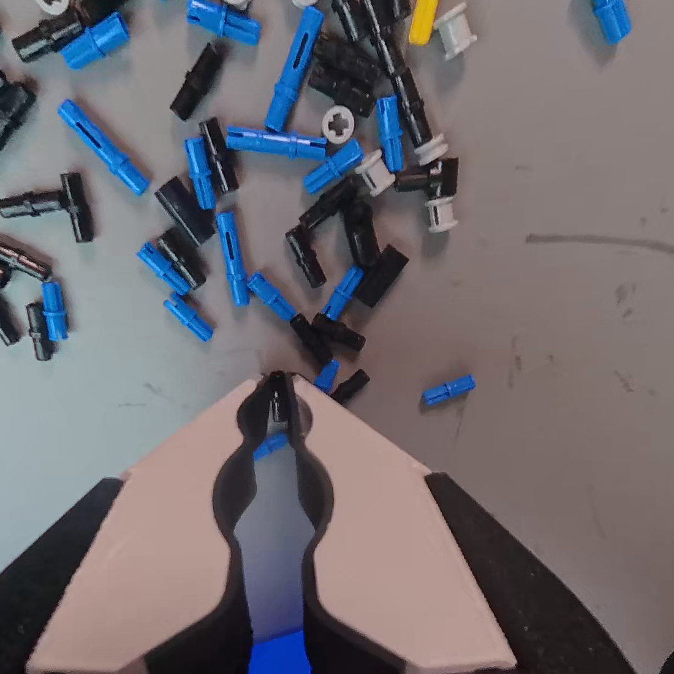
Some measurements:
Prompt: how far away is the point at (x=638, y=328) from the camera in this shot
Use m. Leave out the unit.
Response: 0.161

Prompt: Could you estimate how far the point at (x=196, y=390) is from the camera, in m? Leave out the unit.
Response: 0.151

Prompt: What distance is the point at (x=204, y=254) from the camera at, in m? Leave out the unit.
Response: 0.138

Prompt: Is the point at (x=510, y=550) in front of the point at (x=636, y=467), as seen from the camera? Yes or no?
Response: yes

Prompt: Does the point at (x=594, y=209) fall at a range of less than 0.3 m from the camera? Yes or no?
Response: yes

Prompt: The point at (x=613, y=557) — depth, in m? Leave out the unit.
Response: 0.193

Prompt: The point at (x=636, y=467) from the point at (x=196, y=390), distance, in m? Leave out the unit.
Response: 0.155

